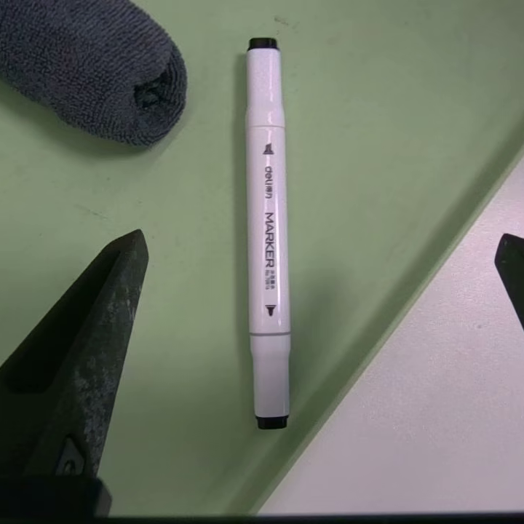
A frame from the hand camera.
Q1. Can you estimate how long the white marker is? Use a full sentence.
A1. The longest side of the white marker is approximately 6.0 in.

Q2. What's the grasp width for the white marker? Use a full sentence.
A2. For the white marker, the width is 0.6 in.

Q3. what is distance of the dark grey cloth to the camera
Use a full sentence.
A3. From the lens, the dark grey cloth is about 5.7 in away.

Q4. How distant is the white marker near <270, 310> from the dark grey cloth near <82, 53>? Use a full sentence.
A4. The vector from the dark grey cloth near <82, 53> to the white marker near <270, 310> has a length of 4.2 in.

